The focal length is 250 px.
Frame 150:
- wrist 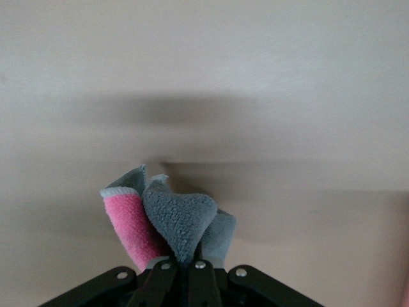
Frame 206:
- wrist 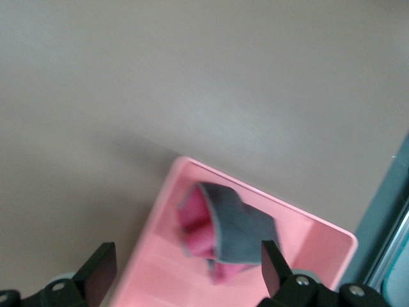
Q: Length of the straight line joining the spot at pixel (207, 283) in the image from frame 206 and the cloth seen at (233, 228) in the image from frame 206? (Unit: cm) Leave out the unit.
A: 12.9
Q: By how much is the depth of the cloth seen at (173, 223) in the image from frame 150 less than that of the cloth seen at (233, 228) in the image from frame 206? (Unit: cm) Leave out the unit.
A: 20.7
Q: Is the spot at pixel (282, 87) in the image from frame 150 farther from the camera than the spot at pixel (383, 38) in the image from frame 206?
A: Nope
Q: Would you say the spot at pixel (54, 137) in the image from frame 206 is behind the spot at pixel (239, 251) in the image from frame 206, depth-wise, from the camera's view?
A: Yep
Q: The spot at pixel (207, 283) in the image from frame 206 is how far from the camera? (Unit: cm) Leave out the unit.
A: 40.5
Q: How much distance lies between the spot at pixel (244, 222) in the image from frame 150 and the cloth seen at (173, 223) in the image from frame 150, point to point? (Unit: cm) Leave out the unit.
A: 17.1
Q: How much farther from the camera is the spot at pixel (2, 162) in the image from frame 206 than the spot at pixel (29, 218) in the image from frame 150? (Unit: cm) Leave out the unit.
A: 9.8
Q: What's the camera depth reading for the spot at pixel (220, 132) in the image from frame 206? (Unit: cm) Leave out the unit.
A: 39.7
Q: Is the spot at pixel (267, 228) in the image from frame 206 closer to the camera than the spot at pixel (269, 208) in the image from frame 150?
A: Nope
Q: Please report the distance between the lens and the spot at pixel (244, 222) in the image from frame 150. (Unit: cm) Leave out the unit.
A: 29.2
